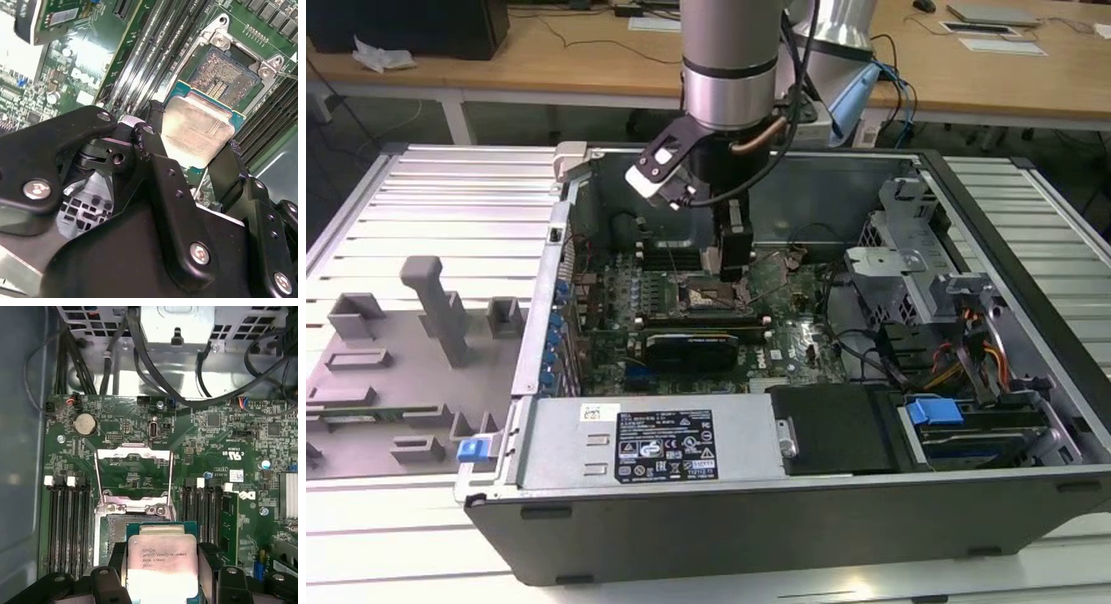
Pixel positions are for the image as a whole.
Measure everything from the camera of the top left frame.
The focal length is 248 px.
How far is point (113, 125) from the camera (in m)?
0.105
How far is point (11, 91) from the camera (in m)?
0.219
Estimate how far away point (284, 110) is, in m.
0.222
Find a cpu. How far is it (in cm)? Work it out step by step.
Location: (199, 127)
Endpoints: (163, 111), (223, 146)
Size in the image = √((223 - 163)² + (146 - 111)²) = 69 px
True size ≈ 4.1 cm
Depth = focal length · true size / size in the image = 248 · 4.1 / 69 = 14.7 cm
